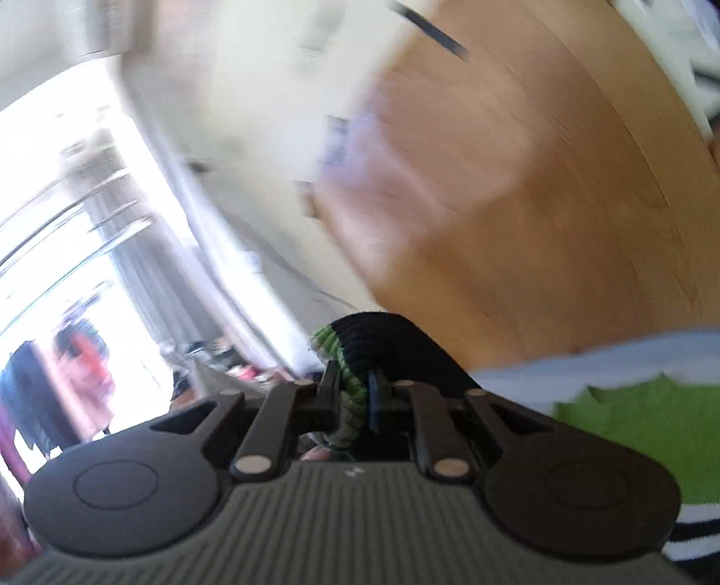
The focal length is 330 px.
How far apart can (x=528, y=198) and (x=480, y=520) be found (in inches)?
22.15

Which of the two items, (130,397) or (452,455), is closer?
(452,455)

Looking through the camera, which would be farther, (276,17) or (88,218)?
(88,218)

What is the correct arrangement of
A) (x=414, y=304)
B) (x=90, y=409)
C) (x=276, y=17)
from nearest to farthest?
(x=276, y=17)
(x=414, y=304)
(x=90, y=409)

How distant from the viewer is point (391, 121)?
1.941ft

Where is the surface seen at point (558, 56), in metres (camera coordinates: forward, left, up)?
(0.306, -0.284, 0.317)

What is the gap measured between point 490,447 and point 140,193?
248.8 centimetres

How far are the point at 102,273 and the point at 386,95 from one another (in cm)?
226.5

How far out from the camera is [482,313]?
72.0 cm

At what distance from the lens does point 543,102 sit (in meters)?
0.371

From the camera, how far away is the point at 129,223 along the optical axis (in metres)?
1.972

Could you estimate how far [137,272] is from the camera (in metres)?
2.072

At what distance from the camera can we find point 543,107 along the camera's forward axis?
1.237 feet

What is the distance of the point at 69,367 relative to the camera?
137.9 cm

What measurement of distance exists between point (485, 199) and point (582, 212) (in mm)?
184

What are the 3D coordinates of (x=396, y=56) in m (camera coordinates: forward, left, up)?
(0.485, -0.080, 0.412)

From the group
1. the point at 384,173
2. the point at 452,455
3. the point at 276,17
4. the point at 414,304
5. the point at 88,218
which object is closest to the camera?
the point at 452,455

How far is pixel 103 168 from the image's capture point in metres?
1.923

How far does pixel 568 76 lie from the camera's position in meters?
0.315

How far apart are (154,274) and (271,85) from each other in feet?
6.573

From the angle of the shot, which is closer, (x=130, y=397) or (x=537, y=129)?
(x=537, y=129)

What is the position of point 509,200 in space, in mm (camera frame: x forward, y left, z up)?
(520, -276, 154)

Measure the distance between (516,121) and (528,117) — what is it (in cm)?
2.2
